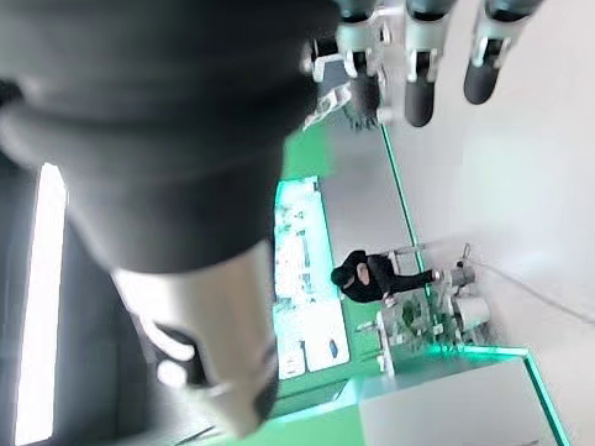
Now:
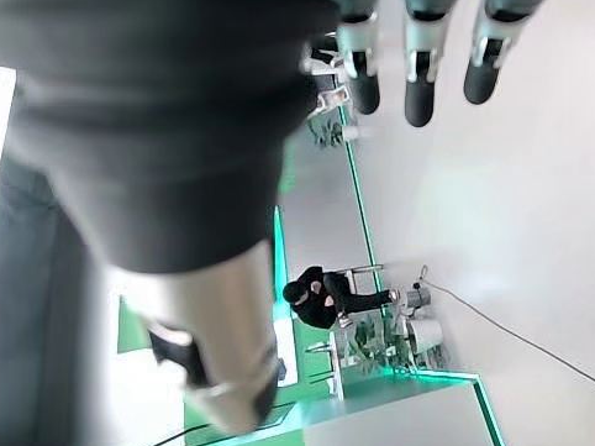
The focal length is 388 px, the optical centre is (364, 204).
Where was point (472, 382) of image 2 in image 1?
[521, 358]
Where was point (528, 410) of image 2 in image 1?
[583, 385]
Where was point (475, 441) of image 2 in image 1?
[529, 415]
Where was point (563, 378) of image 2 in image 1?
out of view
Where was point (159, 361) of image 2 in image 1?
on the gripper
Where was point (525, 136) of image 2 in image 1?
[568, 105]
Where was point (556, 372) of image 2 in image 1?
out of view
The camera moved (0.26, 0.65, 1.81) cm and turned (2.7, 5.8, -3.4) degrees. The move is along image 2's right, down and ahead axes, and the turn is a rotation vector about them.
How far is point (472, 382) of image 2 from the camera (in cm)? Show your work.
In image 1: (521, 358)
Lens distortion: small
Without the rotation = (521, 358) rotated by (-2.7, -5.8, 3.4) degrees = (470, 382)
Parallax in x = 470 - 472 = -2 px, too small to triangulate
Estimated depth ≈ 201.1 cm
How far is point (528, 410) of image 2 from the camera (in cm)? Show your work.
In image 1: (583, 385)
Lens distortion: small
Without the rotation = (583, 385) rotated by (-2.7, -5.8, 3.4) degrees = (527, 410)
Parallax in x = 527 - 528 = -1 px, too small to triangulate
Estimated depth ≈ 151.9 cm
